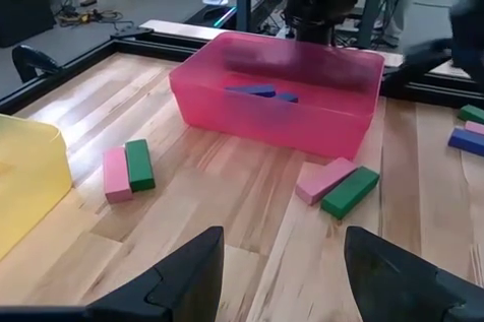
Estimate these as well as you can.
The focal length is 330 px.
(1) Counting everything to the gripper's right as seen by the camera, is the blue block at (470, 141) one of the things counted?
Solution: yes
(2) Shifting my gaze from the green block at (356, 186) to the blue block at (470, 141) in this shot, do my eyes move right or left?
Solution: right
